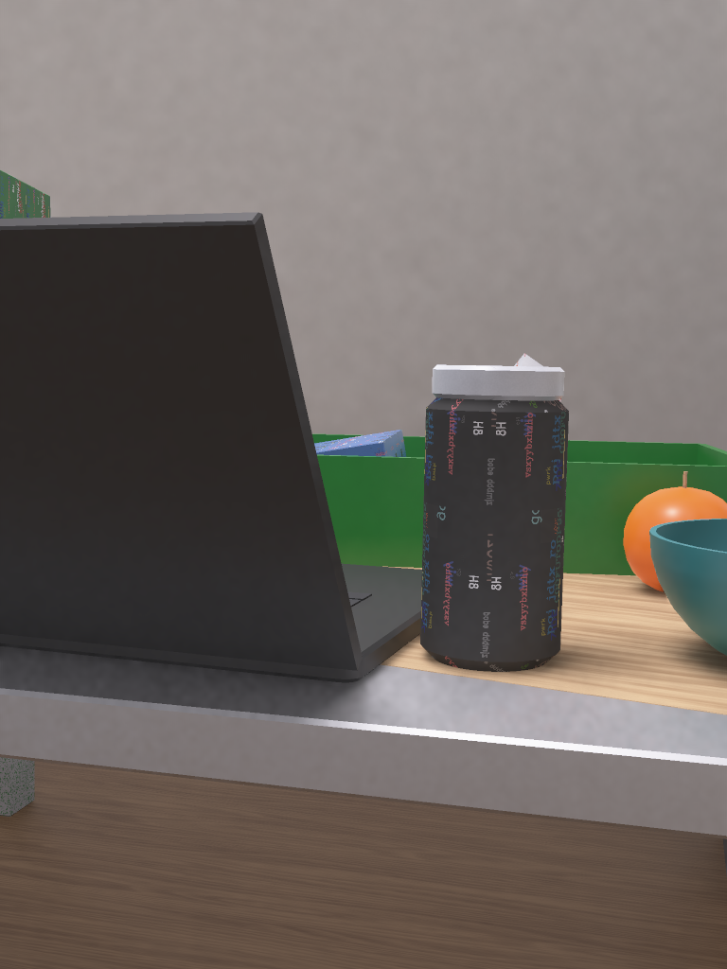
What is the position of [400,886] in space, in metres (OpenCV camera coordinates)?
(0.071, 0.764, 2.255)

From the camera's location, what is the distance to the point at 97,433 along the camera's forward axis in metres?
0.46

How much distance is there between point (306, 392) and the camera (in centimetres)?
376.8

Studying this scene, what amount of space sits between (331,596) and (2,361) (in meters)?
0.16

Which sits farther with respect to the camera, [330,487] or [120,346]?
[330,487]

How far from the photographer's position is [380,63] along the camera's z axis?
374.8cm

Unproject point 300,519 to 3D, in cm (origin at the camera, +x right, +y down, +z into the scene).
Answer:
(-2.4, 1.4, 45.9)

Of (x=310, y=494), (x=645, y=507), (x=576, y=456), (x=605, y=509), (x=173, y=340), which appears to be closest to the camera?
(x=173, y=340)

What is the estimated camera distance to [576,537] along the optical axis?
0.80m

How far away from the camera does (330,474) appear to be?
2.662ft

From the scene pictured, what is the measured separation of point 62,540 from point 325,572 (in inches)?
4.67

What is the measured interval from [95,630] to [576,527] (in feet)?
1.22

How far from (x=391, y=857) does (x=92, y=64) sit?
2386 mm

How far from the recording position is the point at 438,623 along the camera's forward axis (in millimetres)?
539

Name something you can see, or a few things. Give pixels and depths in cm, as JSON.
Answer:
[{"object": "laptop", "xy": [170, 459], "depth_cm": 45.8}]

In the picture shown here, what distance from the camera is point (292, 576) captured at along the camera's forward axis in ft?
1.58

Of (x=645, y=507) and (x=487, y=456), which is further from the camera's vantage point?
(x=645, y=507)

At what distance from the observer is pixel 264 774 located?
46.5cm
